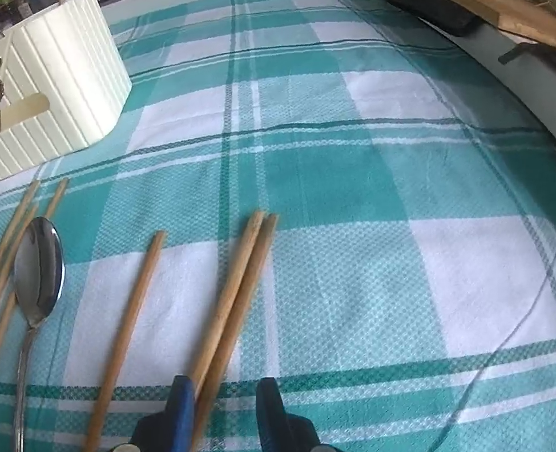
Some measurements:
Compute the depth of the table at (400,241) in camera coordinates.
Approximately 7 in.
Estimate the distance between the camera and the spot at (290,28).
Approximately 16 in.
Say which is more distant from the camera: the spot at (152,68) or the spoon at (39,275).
The spot at (152,68).
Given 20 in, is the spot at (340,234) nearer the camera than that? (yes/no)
Yes.
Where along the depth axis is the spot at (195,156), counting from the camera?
Approximately 9 in.
